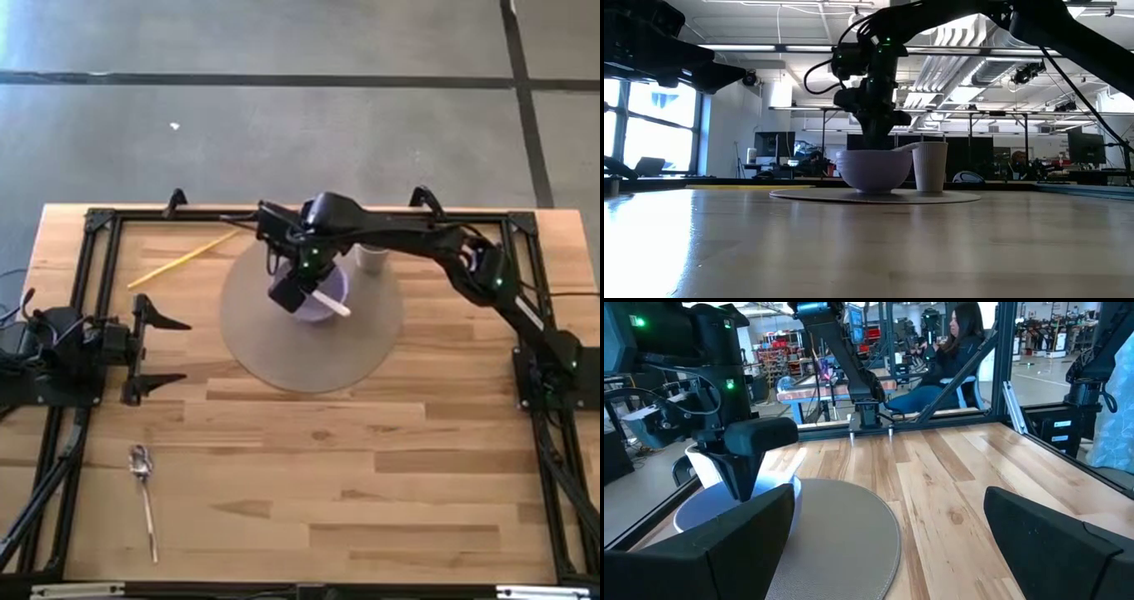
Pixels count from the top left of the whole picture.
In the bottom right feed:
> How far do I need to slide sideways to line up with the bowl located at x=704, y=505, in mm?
Left by 231 mm.
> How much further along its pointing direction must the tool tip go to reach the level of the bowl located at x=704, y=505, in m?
About 0.210 m.
